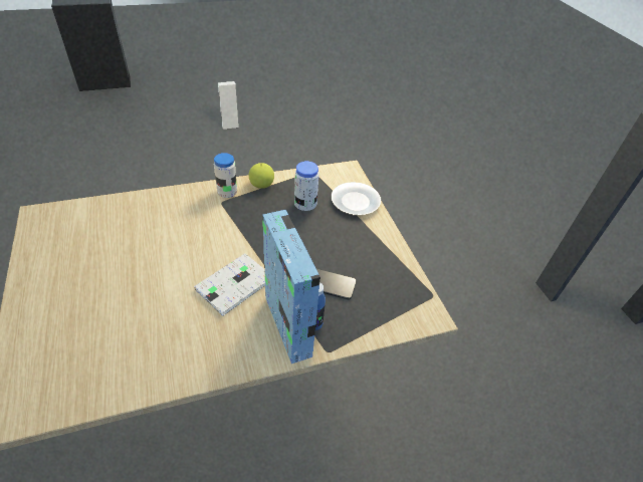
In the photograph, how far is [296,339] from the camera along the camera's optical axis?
1024mm

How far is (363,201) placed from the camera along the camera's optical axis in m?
1.514

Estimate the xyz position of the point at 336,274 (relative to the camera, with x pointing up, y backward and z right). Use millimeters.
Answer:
(-93, -1283, 40)

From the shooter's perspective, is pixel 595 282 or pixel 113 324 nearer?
pixel 113 324

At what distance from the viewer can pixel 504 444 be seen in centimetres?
186.3

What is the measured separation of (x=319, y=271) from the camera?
4.221 feet

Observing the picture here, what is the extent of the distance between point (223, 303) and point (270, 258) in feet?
0.777

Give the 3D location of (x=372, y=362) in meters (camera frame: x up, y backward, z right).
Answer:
(-0.543, -2.084, 0.228)

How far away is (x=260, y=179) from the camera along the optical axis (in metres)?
1.479

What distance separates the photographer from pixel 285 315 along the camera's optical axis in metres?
1.024

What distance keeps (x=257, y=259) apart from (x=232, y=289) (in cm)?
13.4

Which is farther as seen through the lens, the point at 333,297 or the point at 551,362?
the point at 551,362

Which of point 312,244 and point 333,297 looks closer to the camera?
point 333,297

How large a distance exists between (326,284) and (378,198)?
1.317ft

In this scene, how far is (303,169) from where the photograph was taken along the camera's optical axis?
4.524 ft

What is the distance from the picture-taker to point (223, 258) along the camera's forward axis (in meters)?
1.311

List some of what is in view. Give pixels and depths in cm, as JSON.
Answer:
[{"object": "book", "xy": [232, 284], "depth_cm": 123.0}, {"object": "jar", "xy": [225, 175], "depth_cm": 141.7}, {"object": "plate", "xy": [356, 198], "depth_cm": 152.3}, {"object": "box", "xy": [290, 285], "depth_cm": 91.0}]

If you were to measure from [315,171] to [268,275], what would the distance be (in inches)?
16.18
